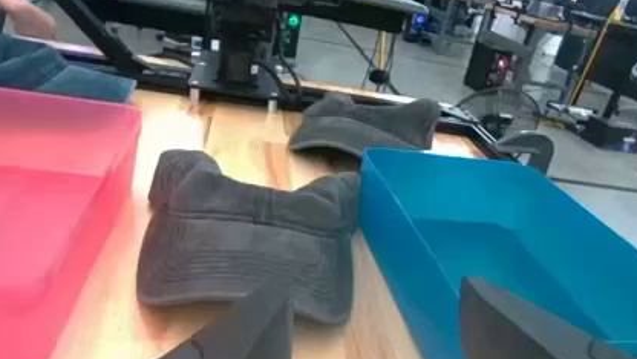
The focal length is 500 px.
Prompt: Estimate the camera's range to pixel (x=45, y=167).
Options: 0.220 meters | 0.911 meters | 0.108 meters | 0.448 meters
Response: 0.448 meters

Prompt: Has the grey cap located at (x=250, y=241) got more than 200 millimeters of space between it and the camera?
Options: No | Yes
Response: Yes

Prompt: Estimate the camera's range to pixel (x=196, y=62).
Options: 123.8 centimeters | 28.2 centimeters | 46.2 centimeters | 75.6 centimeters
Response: 75.6 centimeters

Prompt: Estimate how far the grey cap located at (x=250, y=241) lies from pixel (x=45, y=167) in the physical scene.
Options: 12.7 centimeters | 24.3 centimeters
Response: 24.3 centimeters

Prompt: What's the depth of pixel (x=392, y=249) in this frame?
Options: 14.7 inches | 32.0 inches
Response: 14.7 inches

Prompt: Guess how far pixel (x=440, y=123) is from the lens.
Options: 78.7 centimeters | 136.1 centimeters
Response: 78.7 centimeters

